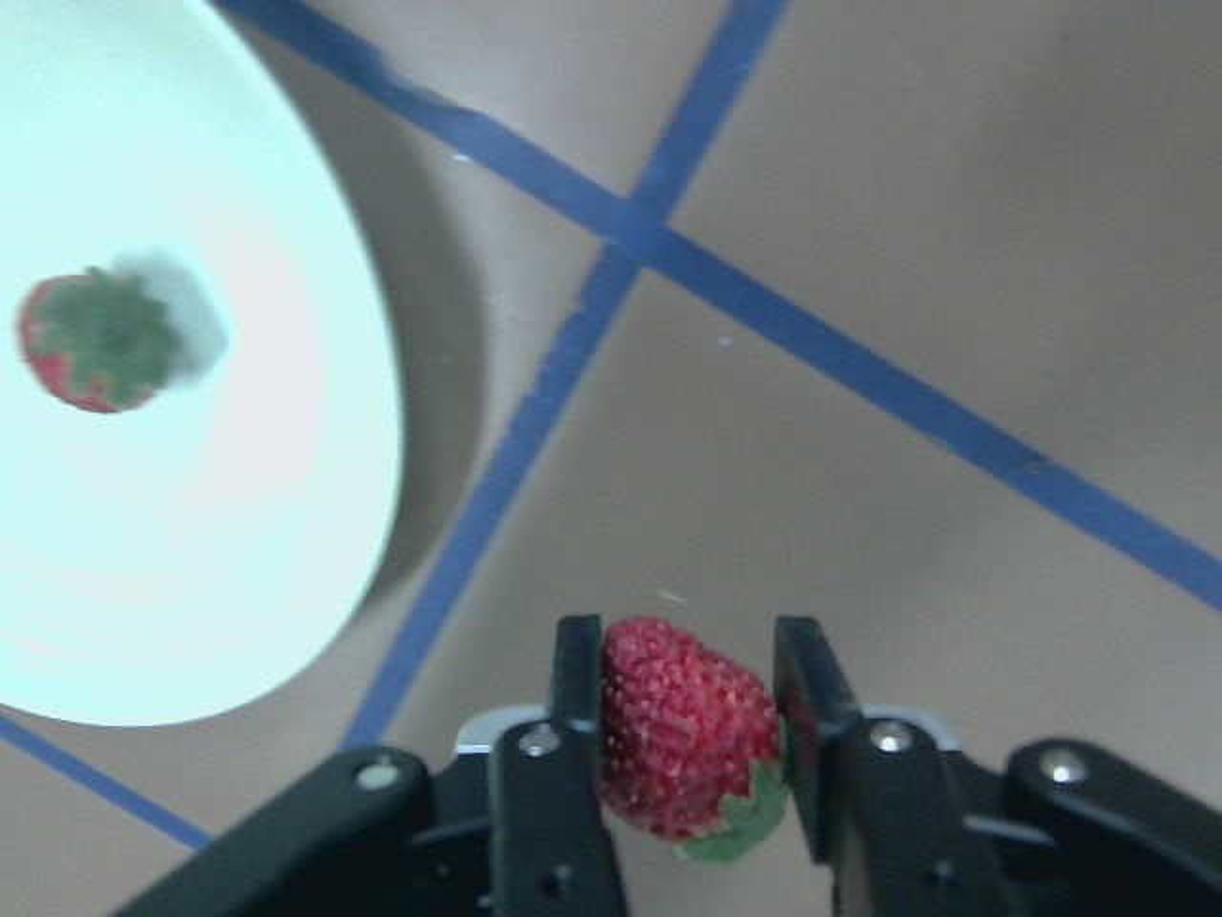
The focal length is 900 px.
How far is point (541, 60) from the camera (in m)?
0.18
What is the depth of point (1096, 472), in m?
0.20
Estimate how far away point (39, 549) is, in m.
0.24
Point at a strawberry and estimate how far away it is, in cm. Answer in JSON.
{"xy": [694, 774], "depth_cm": 12.8}
